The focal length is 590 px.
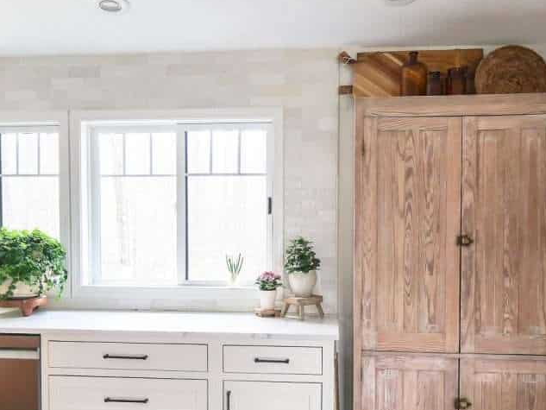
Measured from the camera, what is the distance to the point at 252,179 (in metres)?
3.59

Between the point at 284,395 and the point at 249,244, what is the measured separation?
1.04 metres

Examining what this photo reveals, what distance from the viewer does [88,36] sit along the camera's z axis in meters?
3.39

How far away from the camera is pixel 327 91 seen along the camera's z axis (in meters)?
3.43

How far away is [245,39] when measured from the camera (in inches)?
133

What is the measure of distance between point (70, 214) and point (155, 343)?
3.73 ft

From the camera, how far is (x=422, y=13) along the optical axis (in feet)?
10.2

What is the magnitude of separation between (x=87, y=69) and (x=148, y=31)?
51cm

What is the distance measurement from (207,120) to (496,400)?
218cm

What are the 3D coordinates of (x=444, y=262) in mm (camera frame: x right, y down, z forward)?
(839, 285, 2905)

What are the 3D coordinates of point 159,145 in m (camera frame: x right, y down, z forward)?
(-0.70, -0.36, 3.67)

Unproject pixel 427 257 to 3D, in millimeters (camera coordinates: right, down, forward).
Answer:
(757, 260, 2914)

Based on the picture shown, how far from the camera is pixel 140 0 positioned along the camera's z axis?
307 cm

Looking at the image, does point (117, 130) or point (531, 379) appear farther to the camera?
point (117, 130)

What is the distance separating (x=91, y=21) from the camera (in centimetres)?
324

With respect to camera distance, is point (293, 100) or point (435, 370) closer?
point (435, 370)

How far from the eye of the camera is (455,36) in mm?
3309

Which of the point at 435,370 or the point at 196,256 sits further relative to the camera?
the point at 196,256

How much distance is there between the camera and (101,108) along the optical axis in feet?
11.7

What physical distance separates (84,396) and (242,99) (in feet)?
6.04

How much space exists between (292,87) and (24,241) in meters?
1.75
